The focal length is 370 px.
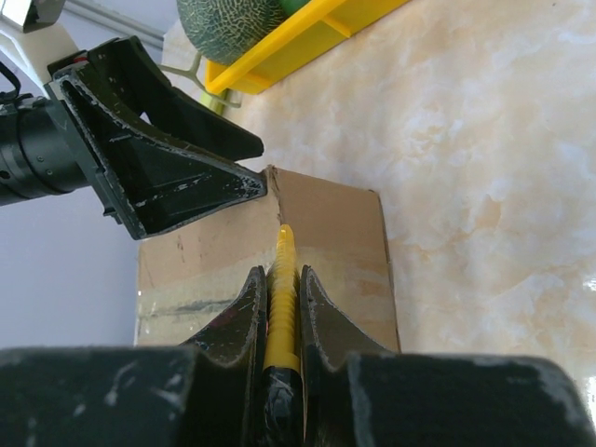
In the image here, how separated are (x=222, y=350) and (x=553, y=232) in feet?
0.669

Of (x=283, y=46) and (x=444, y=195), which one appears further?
(x=283, y=46)

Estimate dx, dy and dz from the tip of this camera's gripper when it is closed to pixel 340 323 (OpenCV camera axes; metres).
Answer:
(0.014, 0.004, -0.059)

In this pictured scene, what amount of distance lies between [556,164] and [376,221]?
12.1 cm

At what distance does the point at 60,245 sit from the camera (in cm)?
70.2

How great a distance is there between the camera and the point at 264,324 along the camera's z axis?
100 millimetres

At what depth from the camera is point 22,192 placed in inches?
9.08

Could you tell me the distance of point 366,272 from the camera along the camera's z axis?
0.263m

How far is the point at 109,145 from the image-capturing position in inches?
7.78

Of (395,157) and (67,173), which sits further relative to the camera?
(395,157)

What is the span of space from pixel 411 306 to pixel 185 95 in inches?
8.90

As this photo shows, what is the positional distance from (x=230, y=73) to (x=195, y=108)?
14.4 centimetres

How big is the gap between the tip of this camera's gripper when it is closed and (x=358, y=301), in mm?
117

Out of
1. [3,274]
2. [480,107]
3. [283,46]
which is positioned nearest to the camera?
[480,107]

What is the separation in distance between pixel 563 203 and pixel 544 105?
0.195 feet

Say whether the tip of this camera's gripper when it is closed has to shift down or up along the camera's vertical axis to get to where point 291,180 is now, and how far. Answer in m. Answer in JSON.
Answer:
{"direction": "up", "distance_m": 0.050}

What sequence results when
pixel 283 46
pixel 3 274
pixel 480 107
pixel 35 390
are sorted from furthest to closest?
1. pixel 3 274
2. pixel 283 46
3. pixel 480 107
4. pixel 35 390

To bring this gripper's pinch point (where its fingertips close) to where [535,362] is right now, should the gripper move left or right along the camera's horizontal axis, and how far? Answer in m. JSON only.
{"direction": "right", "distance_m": 0.026}

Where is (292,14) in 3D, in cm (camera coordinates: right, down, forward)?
(-0.5, -19.6, 33.4)

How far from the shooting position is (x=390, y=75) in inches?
11.85

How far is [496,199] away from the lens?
22.6cm

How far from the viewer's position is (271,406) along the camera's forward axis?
8.4 cm

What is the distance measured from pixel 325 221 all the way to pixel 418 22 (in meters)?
0.179

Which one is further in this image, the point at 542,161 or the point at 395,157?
the point at 395,157

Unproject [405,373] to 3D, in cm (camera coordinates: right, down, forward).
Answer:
(1.0, 1.3, 3.3)

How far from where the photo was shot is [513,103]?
0.225m

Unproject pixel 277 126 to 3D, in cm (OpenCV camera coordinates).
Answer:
(-2.4, -11.6, 42.0)
